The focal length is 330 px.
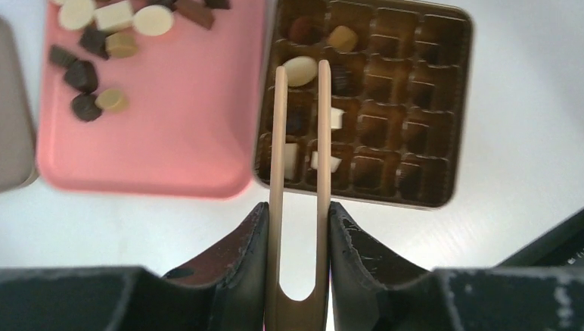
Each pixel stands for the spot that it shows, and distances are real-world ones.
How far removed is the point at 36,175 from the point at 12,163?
0.028 metres

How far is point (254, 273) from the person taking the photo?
0.085 metres

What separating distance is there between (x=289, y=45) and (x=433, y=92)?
0.142 meters

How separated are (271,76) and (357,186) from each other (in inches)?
4.94

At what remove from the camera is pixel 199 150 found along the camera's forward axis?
1.119ft

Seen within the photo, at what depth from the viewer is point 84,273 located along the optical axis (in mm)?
35

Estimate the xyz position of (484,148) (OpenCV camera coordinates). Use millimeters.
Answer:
(205, -19, 337)

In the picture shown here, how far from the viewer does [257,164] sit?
0.289 m

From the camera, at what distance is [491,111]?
1.108ft

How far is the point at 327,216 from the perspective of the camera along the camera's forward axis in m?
0.125

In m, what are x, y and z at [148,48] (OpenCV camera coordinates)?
(-0.150, -0.122, 0.345)

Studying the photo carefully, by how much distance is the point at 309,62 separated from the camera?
0.313 m

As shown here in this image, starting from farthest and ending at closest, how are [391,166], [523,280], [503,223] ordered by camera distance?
[503,223] → [391,166] → [523,280]

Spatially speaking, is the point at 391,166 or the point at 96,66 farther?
the point at 96,66

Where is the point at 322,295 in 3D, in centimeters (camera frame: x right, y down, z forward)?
(1.2, 5.0, 12.4)

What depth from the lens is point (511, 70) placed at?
33.9 centimetres

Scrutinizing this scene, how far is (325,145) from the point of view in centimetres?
13.8

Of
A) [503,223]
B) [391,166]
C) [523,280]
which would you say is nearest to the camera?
[523,280]

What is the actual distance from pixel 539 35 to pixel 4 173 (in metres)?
0.582

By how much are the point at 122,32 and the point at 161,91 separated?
7.2 cm

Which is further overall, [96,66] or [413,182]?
[96,66]

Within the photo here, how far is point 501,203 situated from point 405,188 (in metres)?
0.126

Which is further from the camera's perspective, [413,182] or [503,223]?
[503,223]
